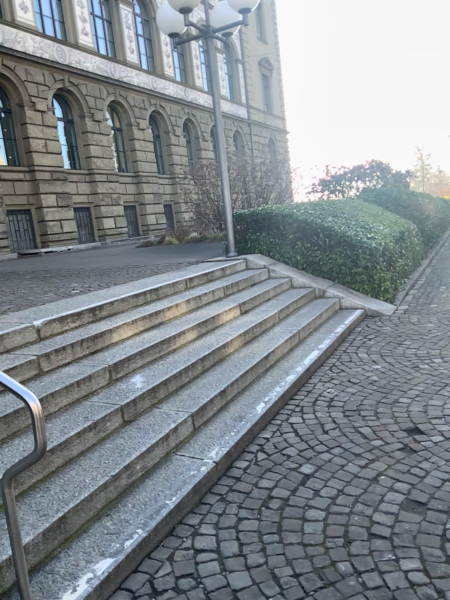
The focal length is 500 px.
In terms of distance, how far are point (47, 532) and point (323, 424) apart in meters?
1.98

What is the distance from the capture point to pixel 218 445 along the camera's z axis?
3.12 metres

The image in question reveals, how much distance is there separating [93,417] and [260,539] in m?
1.28

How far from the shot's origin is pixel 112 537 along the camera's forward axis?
2.31 m

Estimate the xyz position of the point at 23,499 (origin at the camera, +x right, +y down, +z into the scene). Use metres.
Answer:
(-0.97, 1.00, 2.40)

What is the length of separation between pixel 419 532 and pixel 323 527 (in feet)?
1.43

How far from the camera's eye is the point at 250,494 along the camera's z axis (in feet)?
8.95

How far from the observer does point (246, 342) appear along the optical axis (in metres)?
4.86

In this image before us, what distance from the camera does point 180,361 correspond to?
13.4ft

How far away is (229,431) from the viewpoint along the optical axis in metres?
3.32

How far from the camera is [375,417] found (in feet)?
11.7

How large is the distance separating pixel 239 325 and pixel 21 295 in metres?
2.12

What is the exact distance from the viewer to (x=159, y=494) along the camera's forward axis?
104 inches

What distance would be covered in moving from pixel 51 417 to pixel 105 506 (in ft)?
2.33

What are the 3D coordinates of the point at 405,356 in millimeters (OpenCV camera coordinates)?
(1739, 602, 4758)

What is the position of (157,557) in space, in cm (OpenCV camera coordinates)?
(-31, 121, 227)

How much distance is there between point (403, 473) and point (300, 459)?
602mm

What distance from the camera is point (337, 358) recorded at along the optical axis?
4.85 m
